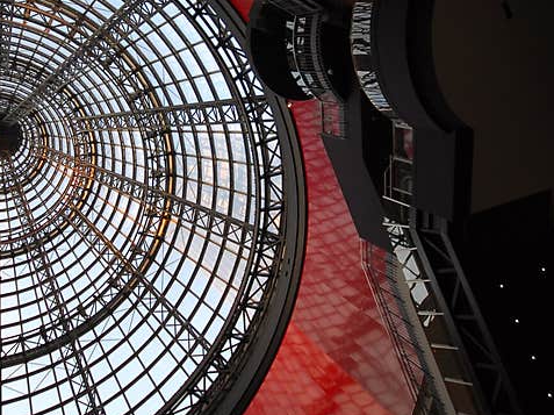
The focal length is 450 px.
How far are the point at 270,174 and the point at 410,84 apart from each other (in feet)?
38.5

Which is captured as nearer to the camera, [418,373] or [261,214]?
[418,373]

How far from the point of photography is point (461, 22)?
9480mm

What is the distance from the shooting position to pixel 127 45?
83.8 feet

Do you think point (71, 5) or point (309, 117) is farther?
point (71, 5)

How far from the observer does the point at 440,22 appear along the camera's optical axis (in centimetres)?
914

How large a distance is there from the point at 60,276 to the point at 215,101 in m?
24.0

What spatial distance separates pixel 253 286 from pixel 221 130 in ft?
26.9

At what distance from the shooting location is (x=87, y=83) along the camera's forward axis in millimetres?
33202

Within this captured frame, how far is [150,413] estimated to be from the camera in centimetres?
2680

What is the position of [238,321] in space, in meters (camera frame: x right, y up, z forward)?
(-2.13, -5.81, 23.77)

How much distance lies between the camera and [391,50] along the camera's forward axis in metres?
9.25

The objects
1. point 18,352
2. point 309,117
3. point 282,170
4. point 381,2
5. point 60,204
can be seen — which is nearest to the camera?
point 381,2

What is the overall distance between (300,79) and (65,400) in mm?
27228

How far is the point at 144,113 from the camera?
91.4 feet

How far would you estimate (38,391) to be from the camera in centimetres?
2938

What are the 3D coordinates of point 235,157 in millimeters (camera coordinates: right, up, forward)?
(-2318, 2682, 23882)

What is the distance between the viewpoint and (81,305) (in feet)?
107

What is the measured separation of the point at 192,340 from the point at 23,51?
25697mm

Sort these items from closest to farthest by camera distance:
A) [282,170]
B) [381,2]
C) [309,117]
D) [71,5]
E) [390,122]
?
1. [381,2]
2. [390,122]
3. [309,117]
4. [282,170]
5. [71,5]

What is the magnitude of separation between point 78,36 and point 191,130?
1097 cm

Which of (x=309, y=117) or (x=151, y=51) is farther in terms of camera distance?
(x=151, y=51)

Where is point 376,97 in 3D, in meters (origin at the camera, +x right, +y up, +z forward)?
(2.03, 2.38, 10.11)
